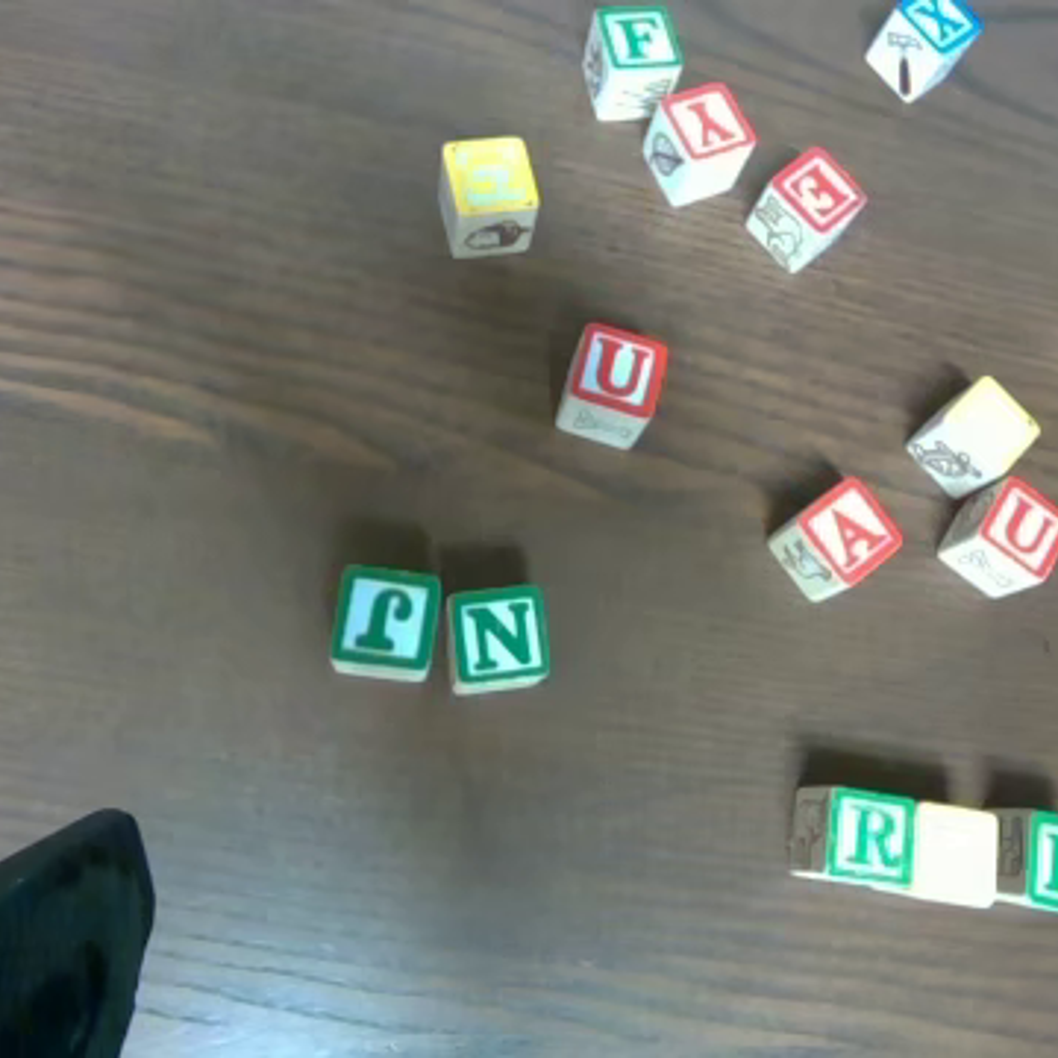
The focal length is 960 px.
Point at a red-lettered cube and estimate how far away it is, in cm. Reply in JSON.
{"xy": [841, 539], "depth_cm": 33.2}
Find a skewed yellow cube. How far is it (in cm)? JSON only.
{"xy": [489, 186], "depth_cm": 34.1}
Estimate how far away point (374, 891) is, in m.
0.300
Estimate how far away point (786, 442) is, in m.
0.372
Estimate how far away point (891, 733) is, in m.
0.349
